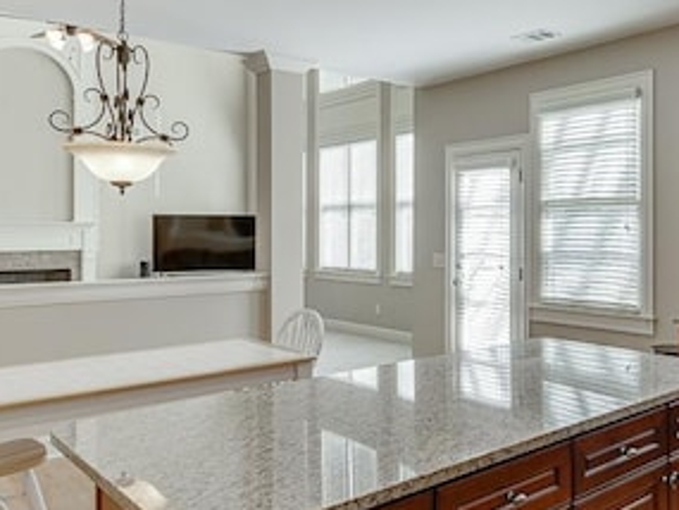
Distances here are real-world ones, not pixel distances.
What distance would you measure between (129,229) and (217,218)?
3.20 ft

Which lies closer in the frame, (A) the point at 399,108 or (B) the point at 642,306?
(B) the point at 642,306

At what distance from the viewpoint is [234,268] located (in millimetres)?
9119

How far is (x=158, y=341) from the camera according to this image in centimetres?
535

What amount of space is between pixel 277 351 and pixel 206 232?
5539 mm

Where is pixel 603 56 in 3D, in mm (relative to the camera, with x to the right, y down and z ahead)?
(1854, -1403, 4797)

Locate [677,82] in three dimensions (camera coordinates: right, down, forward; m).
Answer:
(2.15, -1.11, 4.27)

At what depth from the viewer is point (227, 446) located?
1818 mm

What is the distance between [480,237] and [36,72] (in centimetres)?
534

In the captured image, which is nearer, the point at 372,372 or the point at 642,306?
the point at 372,372

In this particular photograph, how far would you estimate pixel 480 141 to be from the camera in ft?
19.2

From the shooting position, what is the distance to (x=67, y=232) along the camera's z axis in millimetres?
8649

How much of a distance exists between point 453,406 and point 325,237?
8511 mm

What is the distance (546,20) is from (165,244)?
5.83m

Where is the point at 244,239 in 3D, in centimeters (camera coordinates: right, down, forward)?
(-105, -20, 909)

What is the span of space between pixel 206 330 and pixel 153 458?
381 cm

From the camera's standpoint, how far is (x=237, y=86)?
972 cm

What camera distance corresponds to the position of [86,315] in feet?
16.7

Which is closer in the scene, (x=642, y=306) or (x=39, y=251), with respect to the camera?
(x=642, y=306)

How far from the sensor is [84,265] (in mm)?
8773

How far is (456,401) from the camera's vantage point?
6.89ft

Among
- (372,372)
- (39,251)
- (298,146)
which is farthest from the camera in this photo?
(39,251)

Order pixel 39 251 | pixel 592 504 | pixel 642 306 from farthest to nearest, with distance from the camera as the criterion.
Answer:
pixel 39 251, pixel 642 306, pixel 592 504
